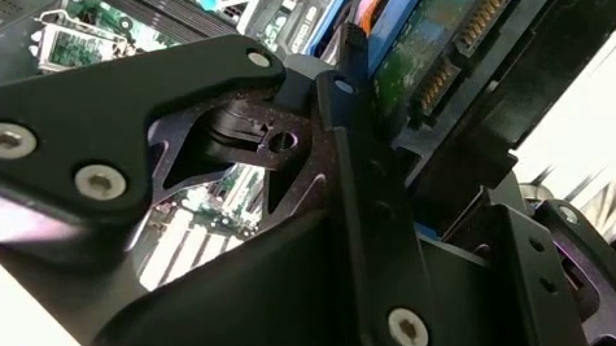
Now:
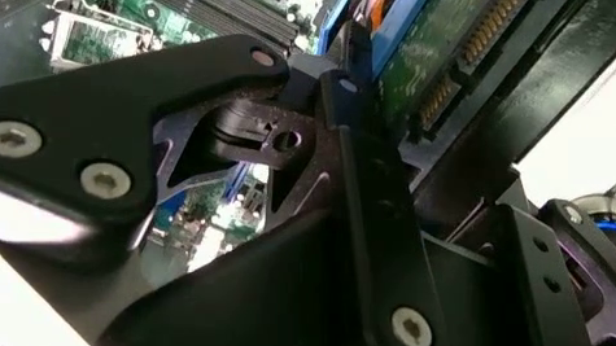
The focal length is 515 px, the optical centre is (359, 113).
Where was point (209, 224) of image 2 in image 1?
[180, 207]
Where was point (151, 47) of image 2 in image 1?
[125, 53]
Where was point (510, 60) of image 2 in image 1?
moved
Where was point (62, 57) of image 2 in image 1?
[49, 61]
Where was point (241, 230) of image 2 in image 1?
[208, 212]
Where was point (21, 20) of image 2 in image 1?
[13, 30]
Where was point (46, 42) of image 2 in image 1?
[34, 48]
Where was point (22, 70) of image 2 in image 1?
[15, 73]
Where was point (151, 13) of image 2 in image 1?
[125, 24]
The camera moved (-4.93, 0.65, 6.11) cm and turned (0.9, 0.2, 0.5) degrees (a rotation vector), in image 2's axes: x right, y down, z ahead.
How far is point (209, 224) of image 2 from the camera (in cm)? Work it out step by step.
Match in image 1: (180, 207)
Lens distortion: small
Corrected for the turn = (180, 207) rotated by (-0.9, -0.2, -0.5) degrees = (178, 217)
Shift in x = 178 - 209 = -31 px
Pixels from centre = 178 - 359 = -181 px
Depth = (focal length × move right - pixels from centre × move ahead) / shift = (515 × (-4.93) - (-181) × 6.11) / (-31) = (-2538.95 - (-1105.91)) / (-31) = -1433.04 / (-31) = 46.2 cm
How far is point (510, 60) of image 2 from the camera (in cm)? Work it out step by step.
Match in image 1: it moved, so can't triangulate
Depth by eye ≈ 10.0 cm
